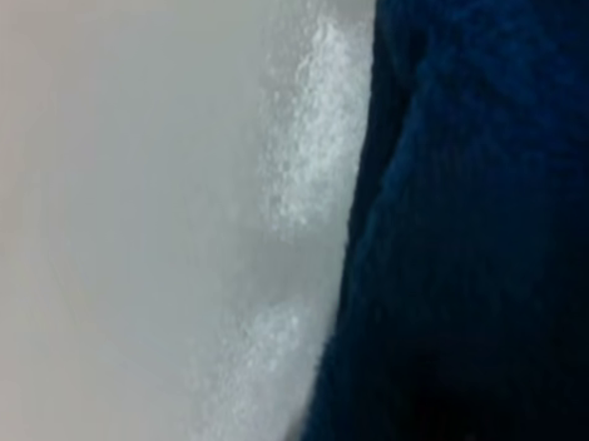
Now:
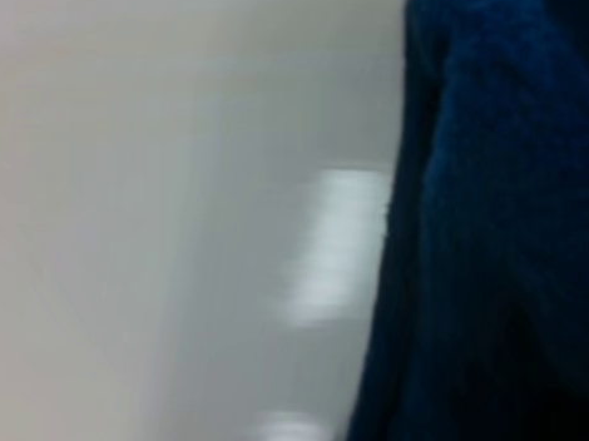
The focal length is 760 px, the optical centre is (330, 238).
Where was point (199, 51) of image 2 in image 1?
out of view
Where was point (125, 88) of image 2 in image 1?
out of view
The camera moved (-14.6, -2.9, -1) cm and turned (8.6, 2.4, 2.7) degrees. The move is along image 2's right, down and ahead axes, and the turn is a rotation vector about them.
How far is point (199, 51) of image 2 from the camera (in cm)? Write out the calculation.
Match in image 1: out of view, so can't triangulate
Depth by eye ≈ 11.7 cm
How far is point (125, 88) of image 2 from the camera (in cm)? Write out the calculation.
Match in image 1: out of view, so can't triangulate
Depth by eye ≈ 11.7 cm
